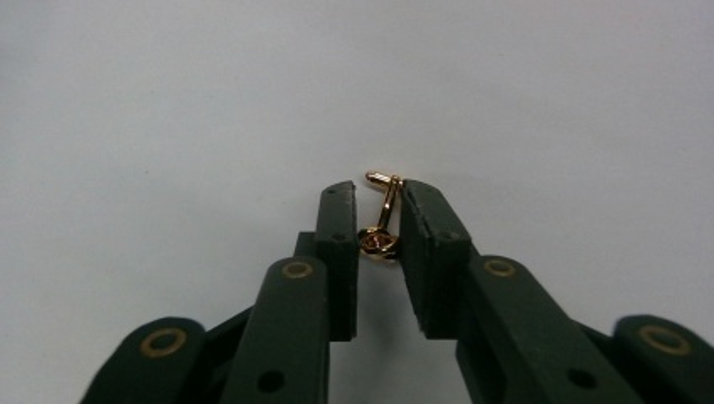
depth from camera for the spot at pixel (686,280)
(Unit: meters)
0.099 m, roughly.
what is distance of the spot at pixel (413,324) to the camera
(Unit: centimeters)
Maybe 10.4 cm.
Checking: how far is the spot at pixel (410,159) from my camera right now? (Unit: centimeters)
About 11.0 cm from the camera.
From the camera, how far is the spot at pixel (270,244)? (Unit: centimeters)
Looks like 11.0 cm.
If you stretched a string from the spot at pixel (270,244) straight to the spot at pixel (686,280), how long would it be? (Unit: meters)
Around 0.116 m, point to point.
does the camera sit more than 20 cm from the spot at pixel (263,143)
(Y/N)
N
